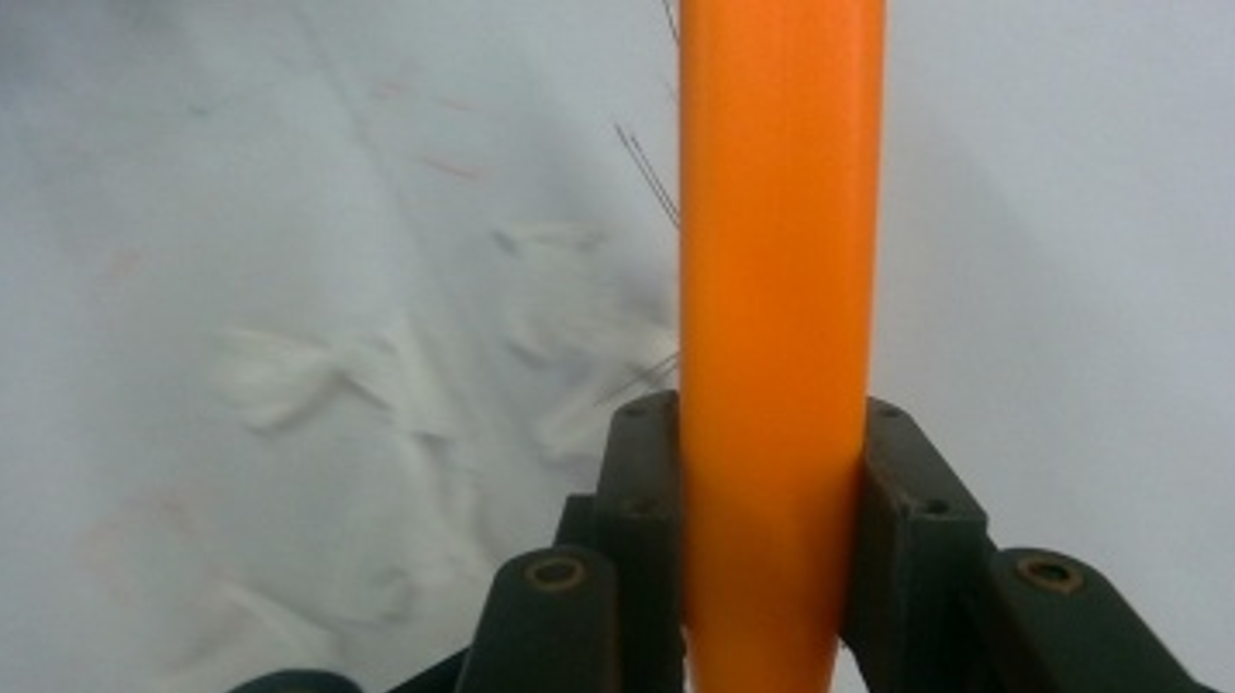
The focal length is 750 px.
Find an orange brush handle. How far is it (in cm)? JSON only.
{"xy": [777, 56], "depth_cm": 7.6}
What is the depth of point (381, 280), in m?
0.222
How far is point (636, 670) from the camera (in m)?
0.078
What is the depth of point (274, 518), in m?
0.201
